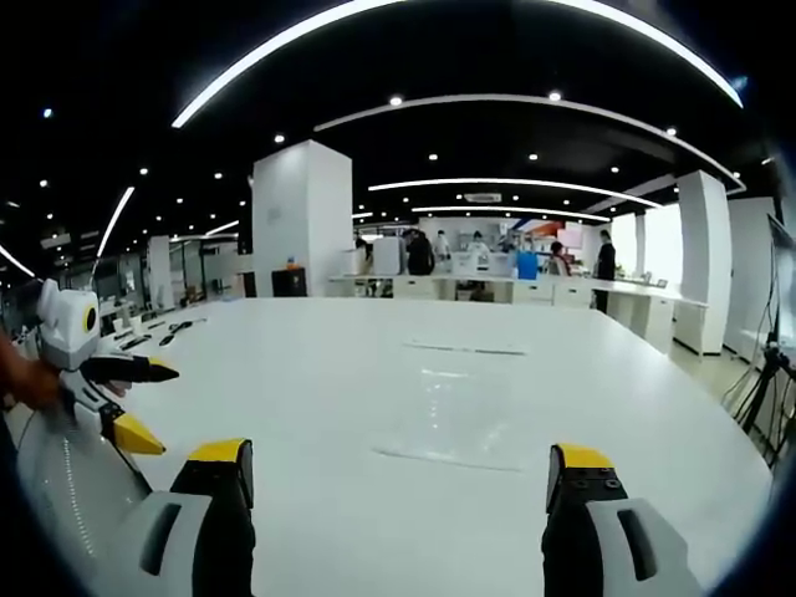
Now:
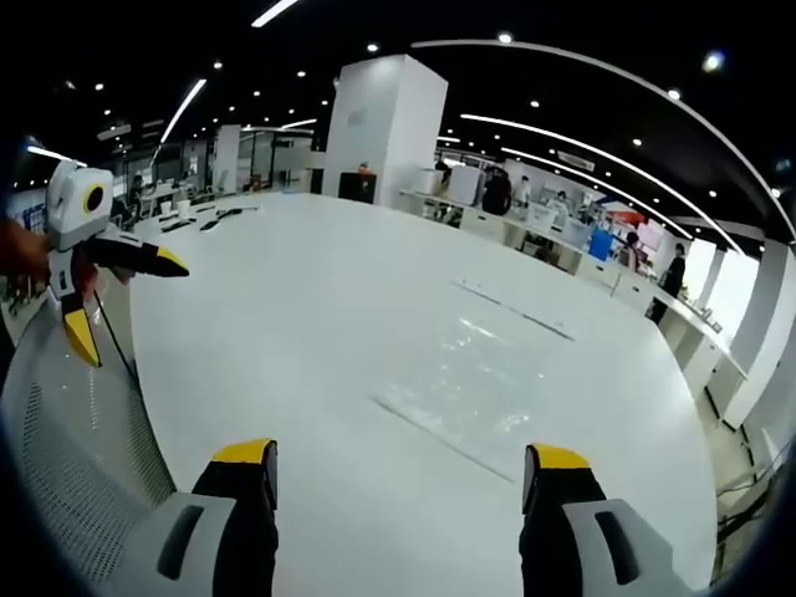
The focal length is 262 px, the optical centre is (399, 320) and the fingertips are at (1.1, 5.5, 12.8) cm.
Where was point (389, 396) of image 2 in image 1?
[385, 443]
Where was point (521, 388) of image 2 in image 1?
[496, 405]
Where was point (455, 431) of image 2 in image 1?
[451, 452]
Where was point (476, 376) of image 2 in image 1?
[453, 408]
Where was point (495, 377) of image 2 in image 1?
[470, 404]
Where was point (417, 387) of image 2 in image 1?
[406, 431]
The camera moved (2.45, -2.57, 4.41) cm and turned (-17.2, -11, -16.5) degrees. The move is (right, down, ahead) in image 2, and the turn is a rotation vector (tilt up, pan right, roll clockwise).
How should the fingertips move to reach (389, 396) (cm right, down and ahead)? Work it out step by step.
Match in image 1: (385, 443)
Lens distortion: too large to triangulate
Depth ≈ 27.5 cm
Right of the camera = (x − centre x) × depth ÷ focal length = (389 − 399) × 27.5 ÷ 262 = -1.0 cm
Down from the camera = (y − centre y) × depth ÷ focal length = (396 − 320) × 27.5 ÷ 262 = 8.0 cm
From the fingertips = (right, down, depth) − fingertips = (-1.0, 8.0, 27.5) − (1.1, 5.5, 12.8) = (-2.1, 2.5, 14.7) cm
Between the fingers? no
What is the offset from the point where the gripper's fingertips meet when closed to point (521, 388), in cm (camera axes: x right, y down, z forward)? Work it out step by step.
Match in image 1: (496, 405)
Lens distortion: too large to triangulate
Depth ≈ 31.4 cm
Right of the camera ≈ 16.2 cm
Down from the camera ≈ 9.0 cm
From the fingertips = (right, down, depth) − fingertips = (16.2, 9.0, 31.4) − (1.1, 5.5, 12.8) = (15.1, 3.5, 18.6) cm
Between the fingers? no
